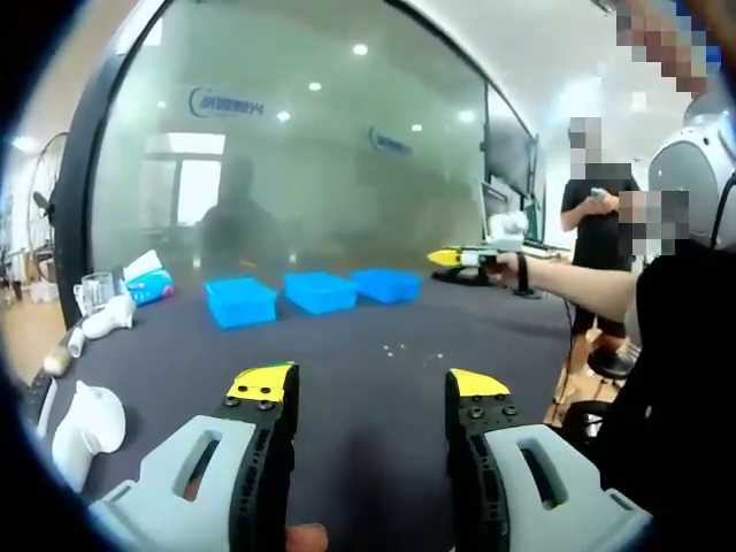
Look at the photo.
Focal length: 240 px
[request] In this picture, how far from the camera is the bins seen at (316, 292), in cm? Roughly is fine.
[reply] It's roughly 46 centimetres from the lens.
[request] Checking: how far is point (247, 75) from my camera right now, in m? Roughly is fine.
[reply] I'd say 0.49 metres.
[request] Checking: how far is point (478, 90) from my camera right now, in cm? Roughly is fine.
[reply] Close to 131 centimetres.
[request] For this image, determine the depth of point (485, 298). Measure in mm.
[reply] Close to 658 millimetres.
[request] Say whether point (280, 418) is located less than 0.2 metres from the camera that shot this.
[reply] Yes.
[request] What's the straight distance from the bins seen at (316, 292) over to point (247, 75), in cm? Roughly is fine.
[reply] Straight line: 69 centimetres.
